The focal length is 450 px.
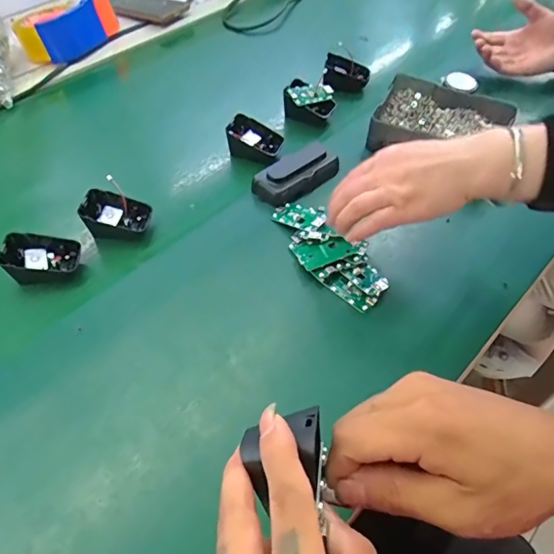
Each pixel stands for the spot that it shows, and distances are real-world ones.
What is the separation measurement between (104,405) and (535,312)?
71.2 centimetres

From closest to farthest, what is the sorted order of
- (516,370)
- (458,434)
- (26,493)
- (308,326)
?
(458,434)
(26,493)
(308,326)
(516,370)

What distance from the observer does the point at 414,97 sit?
0.604 m

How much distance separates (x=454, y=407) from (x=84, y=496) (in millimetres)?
279

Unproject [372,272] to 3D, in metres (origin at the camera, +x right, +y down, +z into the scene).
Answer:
(0.096, -0.005, 0.455)

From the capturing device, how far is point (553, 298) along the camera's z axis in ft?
2.241

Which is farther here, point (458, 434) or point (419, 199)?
point (419, 199)

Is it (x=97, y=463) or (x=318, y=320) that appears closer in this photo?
(x=97, y=463)

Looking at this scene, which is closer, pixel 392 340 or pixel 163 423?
pixel 163 423

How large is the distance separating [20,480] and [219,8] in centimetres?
81.6

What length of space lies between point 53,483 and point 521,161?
1.432 feet

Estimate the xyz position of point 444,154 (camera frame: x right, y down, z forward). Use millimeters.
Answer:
(136, -100, 368)

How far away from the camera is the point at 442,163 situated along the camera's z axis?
0.361m

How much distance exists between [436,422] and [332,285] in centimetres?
25.2

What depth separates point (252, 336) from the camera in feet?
1.365

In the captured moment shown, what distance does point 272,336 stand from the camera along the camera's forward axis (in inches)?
16.40

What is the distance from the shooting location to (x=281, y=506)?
18.5 cm

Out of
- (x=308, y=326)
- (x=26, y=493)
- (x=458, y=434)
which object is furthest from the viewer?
(x=308, y=326)

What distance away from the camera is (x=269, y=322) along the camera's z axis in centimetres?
42.5

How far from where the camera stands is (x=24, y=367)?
397mm

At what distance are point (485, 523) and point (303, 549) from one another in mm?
91

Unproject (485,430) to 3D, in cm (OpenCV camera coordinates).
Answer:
(9.5, 7.0, 20.5)

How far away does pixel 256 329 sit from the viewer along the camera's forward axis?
0.420m
